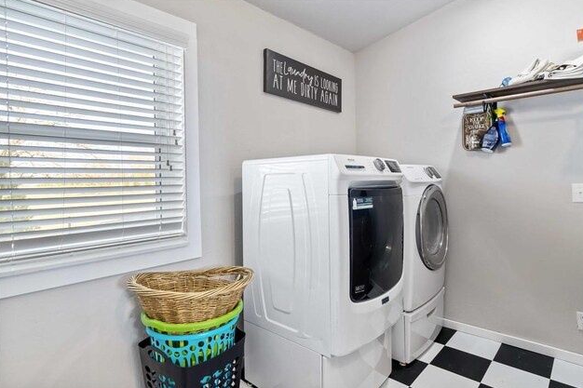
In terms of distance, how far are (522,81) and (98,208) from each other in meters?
2.51

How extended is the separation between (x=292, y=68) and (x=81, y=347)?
2222 millimetres

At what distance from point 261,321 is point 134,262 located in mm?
761

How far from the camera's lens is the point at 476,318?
2269 mm

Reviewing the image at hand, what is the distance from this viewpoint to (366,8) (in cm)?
233

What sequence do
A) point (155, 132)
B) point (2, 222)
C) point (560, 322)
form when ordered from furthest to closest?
point (560, 322)
point (155, 132)
point (2, 222)

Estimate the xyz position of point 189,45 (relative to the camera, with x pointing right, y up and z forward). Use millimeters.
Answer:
(-600, 878, 1743)

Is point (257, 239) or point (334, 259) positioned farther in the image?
point (257, 239)

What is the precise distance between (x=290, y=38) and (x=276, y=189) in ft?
4.86

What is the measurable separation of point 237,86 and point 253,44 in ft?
1.22

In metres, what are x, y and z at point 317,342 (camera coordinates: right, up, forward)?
(0.12, -0.72, 1.42)

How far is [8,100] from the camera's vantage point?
121cm

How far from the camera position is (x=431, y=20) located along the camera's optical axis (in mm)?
2460

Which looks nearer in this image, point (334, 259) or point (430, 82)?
point (334, 259)

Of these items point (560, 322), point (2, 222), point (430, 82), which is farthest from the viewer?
point (430, 82)

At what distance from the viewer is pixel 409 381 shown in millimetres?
1783

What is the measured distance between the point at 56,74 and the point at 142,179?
22.8 inches

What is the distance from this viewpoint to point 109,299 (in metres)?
1.45

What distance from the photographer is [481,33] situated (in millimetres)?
2205

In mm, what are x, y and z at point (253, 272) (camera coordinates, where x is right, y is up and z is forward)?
(-209, -434, 1646)

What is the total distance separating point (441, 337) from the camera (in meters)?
2.28

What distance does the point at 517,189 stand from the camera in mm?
2071

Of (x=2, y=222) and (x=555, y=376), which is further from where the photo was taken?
(x=555, y=376)
